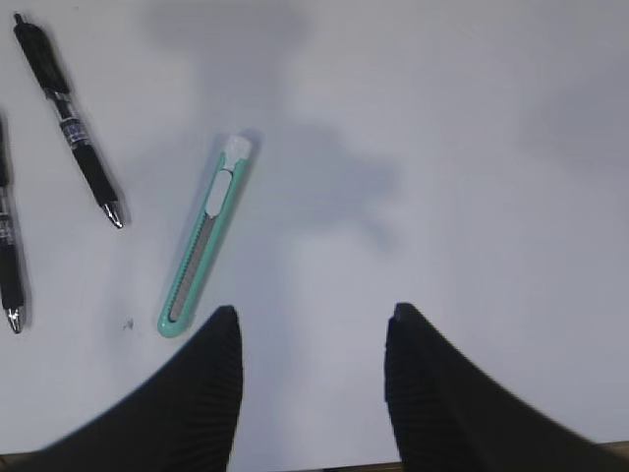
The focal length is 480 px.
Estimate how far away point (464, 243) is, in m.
0.292
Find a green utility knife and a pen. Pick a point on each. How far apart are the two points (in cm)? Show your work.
Green utility knife: pixel (210, 225), depth: about 28.9 cm
Pen: pixel (33, 41), depth: about 29.6 cm
Offset across the image: about 15.6 cm
Depth offset = 29.6 - 28.9 = 0.7 cm
Distance = sqrt(offset across the image^2 + depth offset^2) = sqrt(15.6^2 + 0.7^2) = 15.6 cm
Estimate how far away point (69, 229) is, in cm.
30.3
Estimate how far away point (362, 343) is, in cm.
29.3
